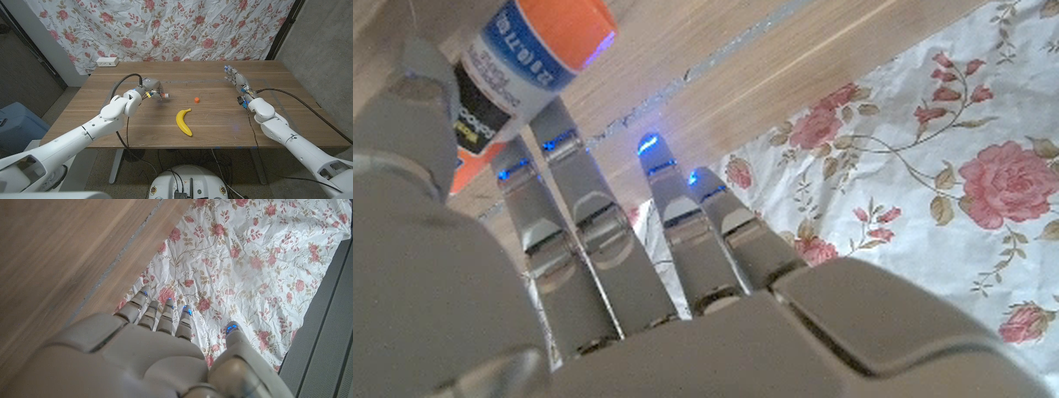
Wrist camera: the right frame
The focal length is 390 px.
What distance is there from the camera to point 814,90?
0.492 metres

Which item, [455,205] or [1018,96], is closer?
[455,205]

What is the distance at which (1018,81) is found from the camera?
1.576 ft

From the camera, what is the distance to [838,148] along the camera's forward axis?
51.3 centimetres

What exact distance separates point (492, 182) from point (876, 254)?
0.415 m

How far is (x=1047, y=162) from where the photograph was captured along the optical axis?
44.7 cm

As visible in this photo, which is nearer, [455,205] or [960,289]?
[455,205]

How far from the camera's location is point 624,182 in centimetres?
45.3

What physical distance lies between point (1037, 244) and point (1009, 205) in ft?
0.133

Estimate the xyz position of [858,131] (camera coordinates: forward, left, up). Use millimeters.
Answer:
(509, -177, 72)

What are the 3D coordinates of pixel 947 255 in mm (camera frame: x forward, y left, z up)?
(458, -252, -59)

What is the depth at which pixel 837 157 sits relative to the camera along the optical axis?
511 millimetres

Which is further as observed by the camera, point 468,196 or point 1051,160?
point 1051,160

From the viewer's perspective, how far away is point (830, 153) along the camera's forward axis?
515 mm

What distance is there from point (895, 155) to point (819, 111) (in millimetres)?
102

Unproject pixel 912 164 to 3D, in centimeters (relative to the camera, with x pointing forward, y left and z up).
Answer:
(48.0, -22.4, 3.3)

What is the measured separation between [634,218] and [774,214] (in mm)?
212

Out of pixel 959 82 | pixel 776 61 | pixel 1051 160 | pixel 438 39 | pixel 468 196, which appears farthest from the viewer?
pixel 959 82

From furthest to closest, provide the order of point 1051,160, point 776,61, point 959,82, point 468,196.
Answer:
point 959,82 > point 1051,160 > point 776,61 > point 468,196

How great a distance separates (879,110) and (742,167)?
16.8 centimetres

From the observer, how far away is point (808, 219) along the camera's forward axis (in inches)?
20.06

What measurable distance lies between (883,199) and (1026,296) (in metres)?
0.153

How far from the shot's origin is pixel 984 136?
1.534 ft
